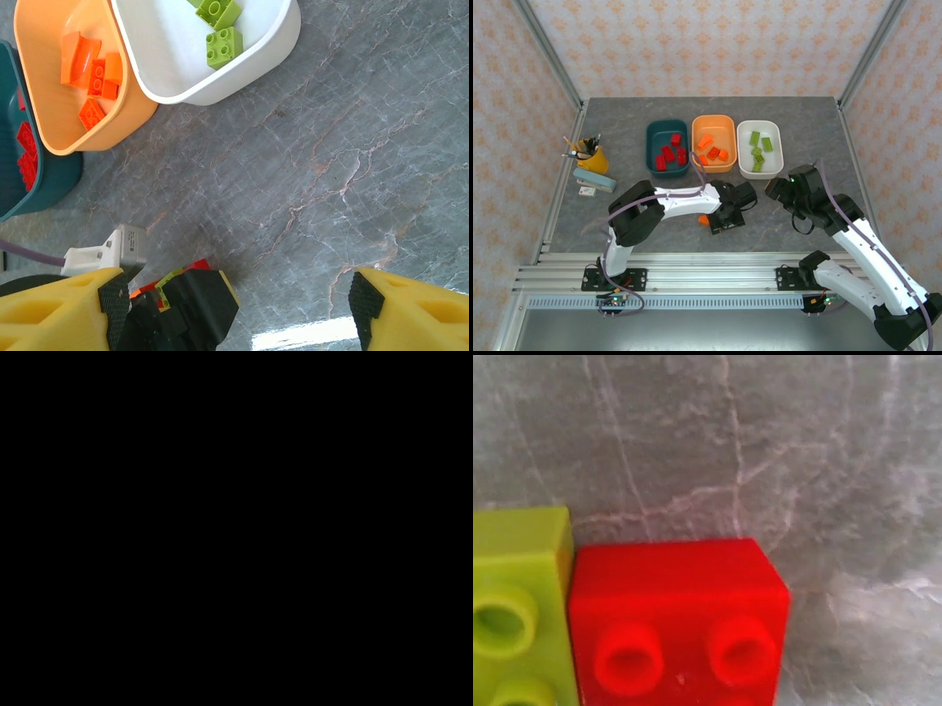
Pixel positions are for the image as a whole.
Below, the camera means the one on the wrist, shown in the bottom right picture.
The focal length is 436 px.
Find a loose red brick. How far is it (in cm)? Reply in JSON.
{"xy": [678, 646], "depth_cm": 6.5}
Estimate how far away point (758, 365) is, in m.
0.065
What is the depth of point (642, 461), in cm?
6.9
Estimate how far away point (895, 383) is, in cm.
6.8
